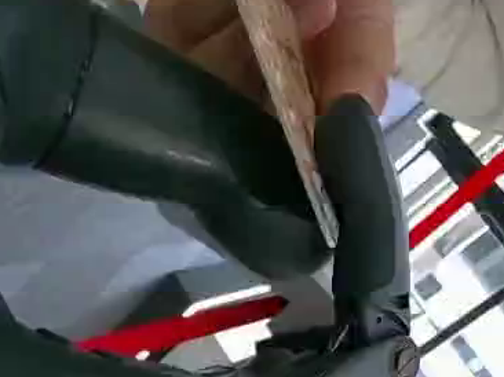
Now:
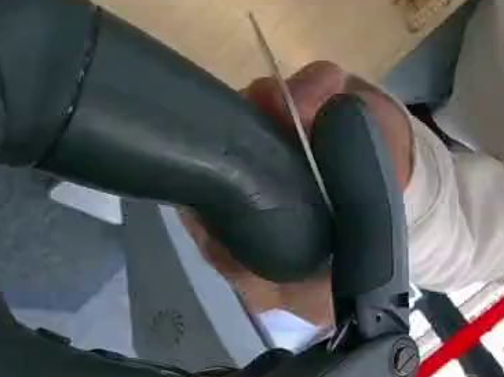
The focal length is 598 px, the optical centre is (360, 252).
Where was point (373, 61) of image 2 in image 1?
out of view
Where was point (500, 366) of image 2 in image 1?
out of view
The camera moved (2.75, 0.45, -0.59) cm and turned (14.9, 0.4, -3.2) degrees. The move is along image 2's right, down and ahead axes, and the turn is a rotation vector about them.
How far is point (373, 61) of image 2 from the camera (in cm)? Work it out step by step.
Match in image 1: out of view, so can't triangulate
Estimated depth ≈ 60.2 cm
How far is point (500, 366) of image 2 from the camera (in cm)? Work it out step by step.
Match in image 1: out of view, so can't triangulate
Estimated depth ≈ 354.3 cm
